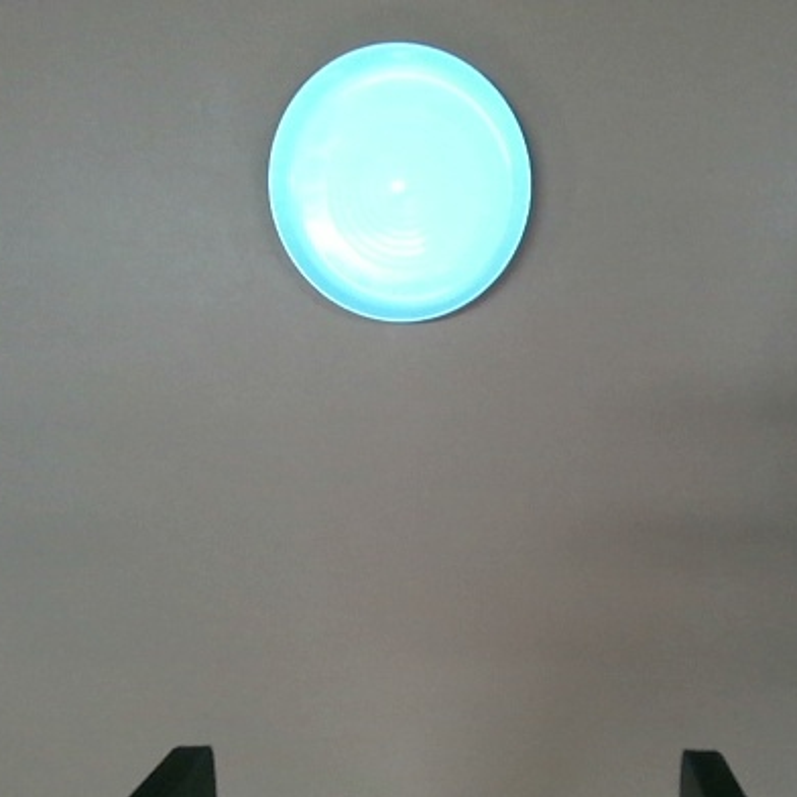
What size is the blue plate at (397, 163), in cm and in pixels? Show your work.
Real size ≈ 18.4 cm
Edges: (399, 43), (399, 320)
Apparent size = 320 - 43 = 277 px
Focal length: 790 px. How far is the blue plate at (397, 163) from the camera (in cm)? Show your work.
Depth = focal length * real size / apparent size = 790 * 18.4 / 277 = 52.5 cm
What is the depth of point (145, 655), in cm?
65.8
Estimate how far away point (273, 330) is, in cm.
59.1
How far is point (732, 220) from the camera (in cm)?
56.3
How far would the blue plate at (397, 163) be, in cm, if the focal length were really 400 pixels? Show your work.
Depth = focal length * real size / apparent size = 400 * 18.4 / 277 = 26.6 cm
